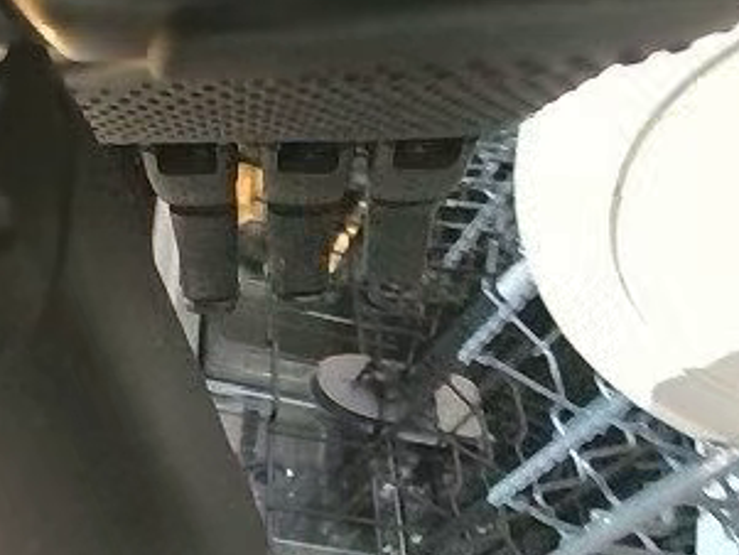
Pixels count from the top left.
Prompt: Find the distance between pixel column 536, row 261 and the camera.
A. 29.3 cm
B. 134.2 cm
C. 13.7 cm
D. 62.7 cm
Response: A

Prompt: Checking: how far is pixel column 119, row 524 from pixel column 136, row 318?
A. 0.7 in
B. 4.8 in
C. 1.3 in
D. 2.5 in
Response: A

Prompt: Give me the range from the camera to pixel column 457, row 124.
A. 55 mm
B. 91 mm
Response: B

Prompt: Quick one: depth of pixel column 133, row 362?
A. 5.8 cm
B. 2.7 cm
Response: A

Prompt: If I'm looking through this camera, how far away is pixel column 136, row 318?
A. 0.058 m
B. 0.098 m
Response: A

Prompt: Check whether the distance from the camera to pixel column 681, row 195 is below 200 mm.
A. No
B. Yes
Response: A

